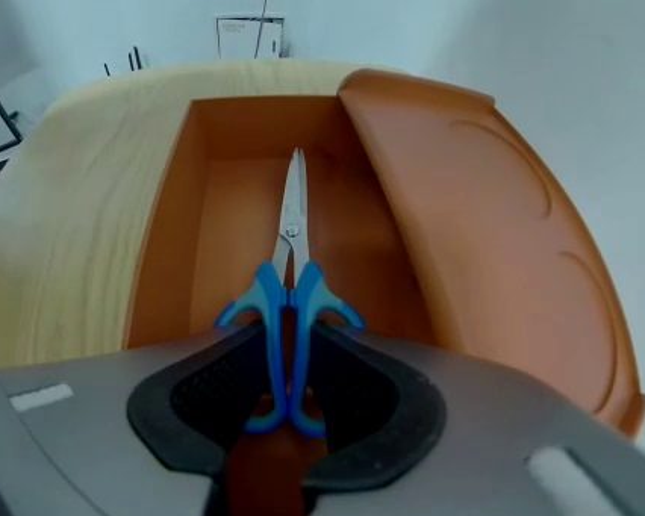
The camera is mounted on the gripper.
orange lid (x, y): (x=491, y=236)
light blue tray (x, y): no light blue tray visible
